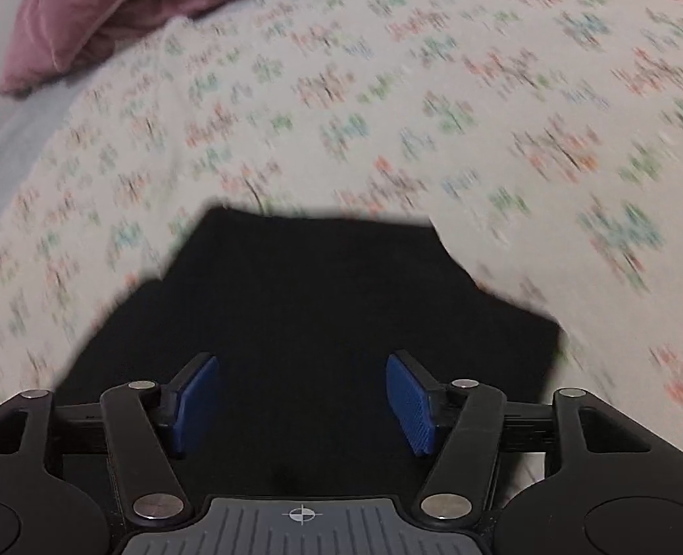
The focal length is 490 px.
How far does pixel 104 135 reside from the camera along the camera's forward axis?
515 mm

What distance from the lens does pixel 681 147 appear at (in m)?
0.229

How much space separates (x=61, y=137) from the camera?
0.575m

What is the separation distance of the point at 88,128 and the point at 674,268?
0.625m

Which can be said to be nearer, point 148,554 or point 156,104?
point 148,554

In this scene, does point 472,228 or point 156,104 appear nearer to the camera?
point 472,228

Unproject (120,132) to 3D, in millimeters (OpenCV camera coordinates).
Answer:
(-250, -164, 499)

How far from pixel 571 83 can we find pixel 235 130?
0.900 ft

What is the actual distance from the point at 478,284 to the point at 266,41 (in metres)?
0.374

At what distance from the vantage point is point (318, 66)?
16.06 inches

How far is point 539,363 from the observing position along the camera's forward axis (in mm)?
201

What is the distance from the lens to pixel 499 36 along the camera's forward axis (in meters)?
0.338

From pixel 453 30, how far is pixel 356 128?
12.9 cm

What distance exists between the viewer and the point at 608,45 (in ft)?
0.957

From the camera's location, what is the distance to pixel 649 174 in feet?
0.756

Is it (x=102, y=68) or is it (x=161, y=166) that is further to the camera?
(x=102, y=68)

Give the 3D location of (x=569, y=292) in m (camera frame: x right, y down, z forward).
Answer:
(0.110, 0.008, 0.219)

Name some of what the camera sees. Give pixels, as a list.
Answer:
- pants [337,303]
